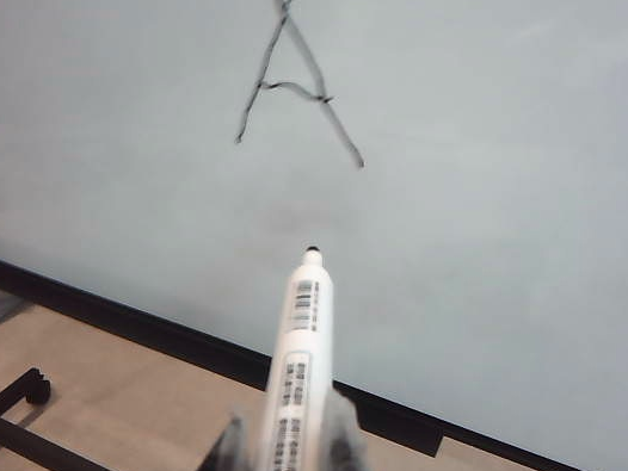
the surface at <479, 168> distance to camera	338 millimeters.
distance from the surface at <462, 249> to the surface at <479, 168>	61 millimeters.
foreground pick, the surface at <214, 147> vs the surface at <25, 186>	The surface at <214, 147>.
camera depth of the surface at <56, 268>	612 millimeters.
